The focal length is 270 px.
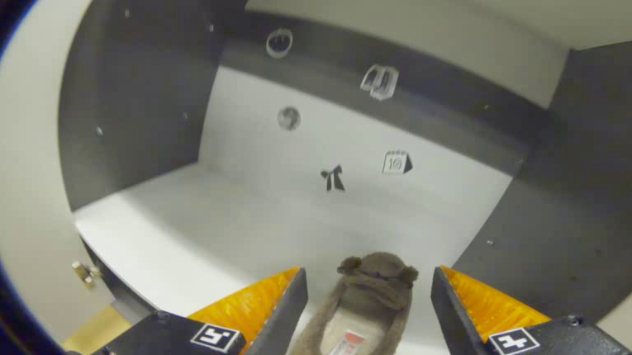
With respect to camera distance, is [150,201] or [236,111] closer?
[150,201]

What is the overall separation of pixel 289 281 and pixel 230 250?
0.211 metres

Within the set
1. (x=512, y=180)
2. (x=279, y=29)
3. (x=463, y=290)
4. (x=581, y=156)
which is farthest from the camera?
(x=279, y=29)

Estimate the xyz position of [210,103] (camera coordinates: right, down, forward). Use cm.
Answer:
(-20.0, -14.8, 44.1)

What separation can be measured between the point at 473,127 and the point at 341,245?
279 millimetres

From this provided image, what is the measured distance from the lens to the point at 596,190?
0.402 ft

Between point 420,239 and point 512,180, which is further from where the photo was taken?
point 420,239

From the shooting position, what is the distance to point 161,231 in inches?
11.97

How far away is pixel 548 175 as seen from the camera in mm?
209

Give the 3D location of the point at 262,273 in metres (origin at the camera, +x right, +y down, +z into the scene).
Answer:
(-0.070, 0.131, 0.299)

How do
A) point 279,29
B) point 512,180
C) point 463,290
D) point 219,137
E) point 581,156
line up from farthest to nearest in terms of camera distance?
point 219,137 > point 279,29 > point 512,180 > point 581,156 > point 463,290

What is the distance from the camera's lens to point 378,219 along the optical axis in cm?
39.0

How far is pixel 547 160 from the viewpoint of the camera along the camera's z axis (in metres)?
0.220

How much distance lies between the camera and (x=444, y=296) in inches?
4.42

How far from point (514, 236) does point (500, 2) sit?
0.345 metres

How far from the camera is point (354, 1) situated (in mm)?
310

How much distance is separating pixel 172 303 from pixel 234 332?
20.2 centimetres

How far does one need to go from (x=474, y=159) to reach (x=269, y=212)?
32.6 cm

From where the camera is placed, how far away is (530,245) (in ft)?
0.640

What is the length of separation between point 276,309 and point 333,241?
0.302m

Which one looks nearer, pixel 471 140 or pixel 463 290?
pixel 463 290

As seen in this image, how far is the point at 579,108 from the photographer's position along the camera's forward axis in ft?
0.558

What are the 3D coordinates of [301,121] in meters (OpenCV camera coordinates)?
(-0.023, -0.095, 0.392)
